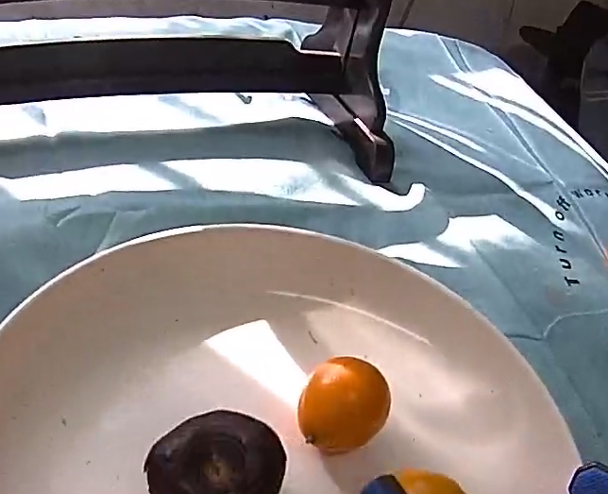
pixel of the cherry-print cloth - not visible
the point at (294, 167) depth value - 374 millimetres
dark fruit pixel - (215, 472)
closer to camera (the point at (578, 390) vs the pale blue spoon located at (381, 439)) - not found
